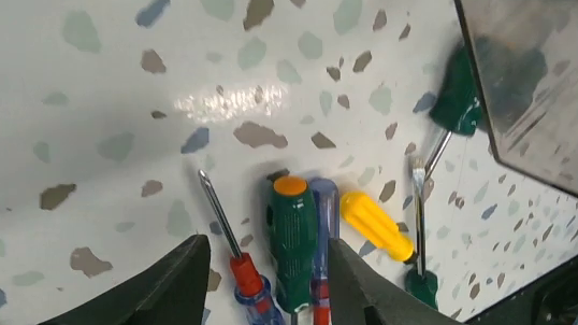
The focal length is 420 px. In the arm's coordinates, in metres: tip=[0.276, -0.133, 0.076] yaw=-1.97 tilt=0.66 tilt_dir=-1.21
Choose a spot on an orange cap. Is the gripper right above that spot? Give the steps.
Orange cap: pixel (290, 186)
Going straight down, the gripper lands at: (204, 179)
Error right in the picture ≈ 0.039 m
Error up in the picture ≈ -0.007 m
Picture right, in the arm's axes = (cos(yaw), sin(yaw)) = (cos(-1.97), sin(-1.97)) = (-0.389, -0.921)
Picture up, in the arm's axes = (-sin(yaw), cos(yaw)) = (0.921, -0.389)
Move = error right * picture right + error up * picture up = 0.039 * (-0.389, -0.921) + (-0.007) * (0.921, -0.389) = (-0.022, -0.033) m
Goal = tip + move = (0.276, -0.133) + (-0.022, -0.033) = (0.254, -0.166) m
Distance to move = sqrt((-0.022)^2 + (-0.033)^2) = 0.040 m
Lined up (within 0.02 m)? 0.040 >= 0.02, so no
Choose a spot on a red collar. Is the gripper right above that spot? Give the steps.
Red collar: pixel (247, 276)
Going straight down, the gripper lands at: (204, 179)
Error right in the picture ≈ 0.015 m
Error up in the picture ≈ -0.054 m
Picture right, in the arm's axes = (cos(yaw), sin(yaw)) = (cos(-1.97), sin(-1.97)) = (-0.389, -0.921)
Picture up, in the arm's axes = (-sin(yaw), cos(yaw)) = (0.921, -0.389)
Move = error right * picture right + error up * picture up = 0.015 * (-0.389, -0.921) + (-0.054) * (0.921, -0.389) = (-0.056, 0.007) m
Goal = tip + move = (0.276, -0.133) + (-0.056, 0.007) = (0.220, -0.126) m
Distance to move = sqrt((-0.056)^2 + 0.007^2) = 0.056 m
Lined up (within 0.02 m)? 0.056 >= 0.02, so no
